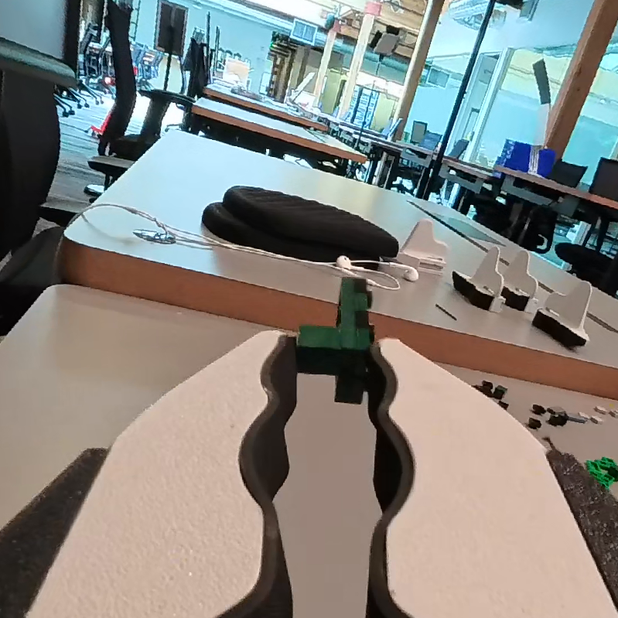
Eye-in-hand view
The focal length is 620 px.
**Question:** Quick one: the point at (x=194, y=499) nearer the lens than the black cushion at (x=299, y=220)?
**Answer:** yes

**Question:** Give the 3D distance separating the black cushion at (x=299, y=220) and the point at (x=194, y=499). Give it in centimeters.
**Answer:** around 53.7 cm

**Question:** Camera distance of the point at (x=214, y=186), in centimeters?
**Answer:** around 91.9 cm

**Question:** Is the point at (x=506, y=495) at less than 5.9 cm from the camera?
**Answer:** no

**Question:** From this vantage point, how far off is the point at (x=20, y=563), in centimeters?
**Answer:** around 7.3 cm

